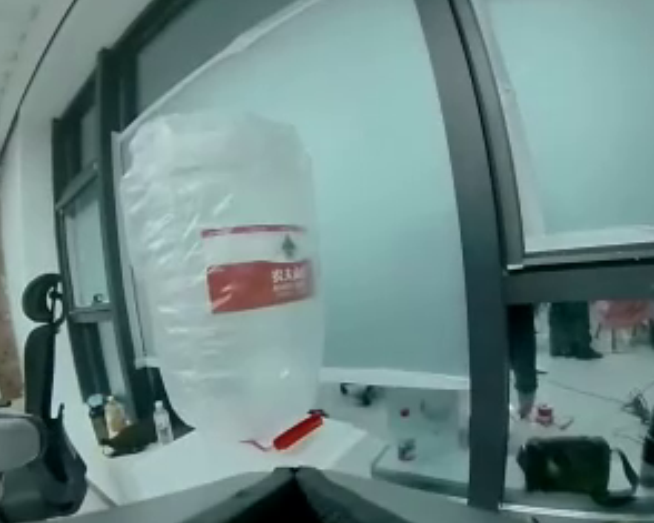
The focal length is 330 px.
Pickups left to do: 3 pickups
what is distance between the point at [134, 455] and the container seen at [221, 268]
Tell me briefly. 1490mm
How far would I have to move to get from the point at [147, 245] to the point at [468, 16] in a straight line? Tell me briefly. They're about 855mm apart.
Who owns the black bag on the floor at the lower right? I can't tell from the photo who owns the black bag.
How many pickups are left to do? There are 3 pickups left to do.
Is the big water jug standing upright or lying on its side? Standing upright
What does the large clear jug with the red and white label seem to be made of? Clear plastic
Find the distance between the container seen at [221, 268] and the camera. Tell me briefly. Its depth is about 380mm.
